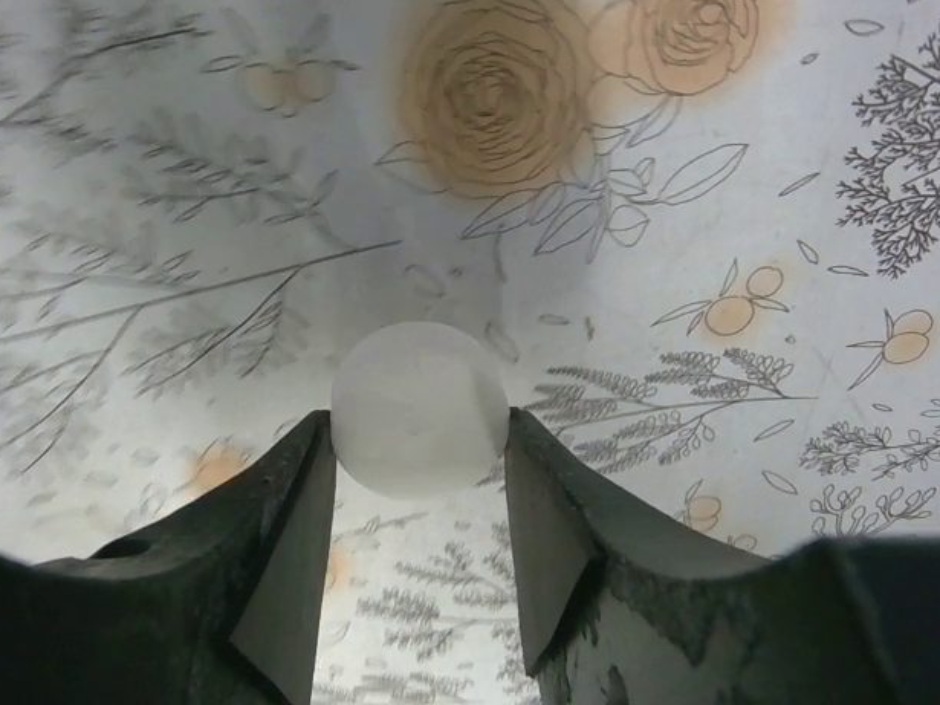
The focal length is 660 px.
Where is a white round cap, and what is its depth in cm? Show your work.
Pixel: (418, 409)
Endpoints: (330, 410), (508, 410)
Size in pixels = 508 − 330 = 178 px
Physical size ≈ 3.8 cm
Distance from the camera = focal length × physical size ÷ size in pixels = 660 × 3.8 ÷ 178 = 14.1 cm
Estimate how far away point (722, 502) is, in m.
0.19
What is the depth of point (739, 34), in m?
0.13
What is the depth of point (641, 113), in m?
0.14
